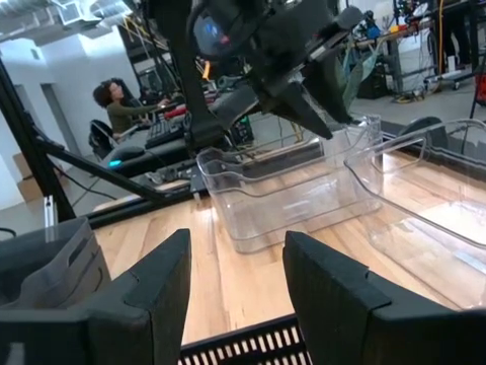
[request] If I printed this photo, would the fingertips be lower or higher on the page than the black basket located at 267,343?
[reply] Higher.
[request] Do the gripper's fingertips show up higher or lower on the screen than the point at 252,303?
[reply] Higher.
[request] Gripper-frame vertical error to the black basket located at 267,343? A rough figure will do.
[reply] Down by 0.15 metres.
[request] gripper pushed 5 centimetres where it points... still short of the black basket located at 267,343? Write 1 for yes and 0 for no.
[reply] 1
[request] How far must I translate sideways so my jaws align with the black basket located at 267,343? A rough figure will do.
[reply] Right by 0.04 metres.
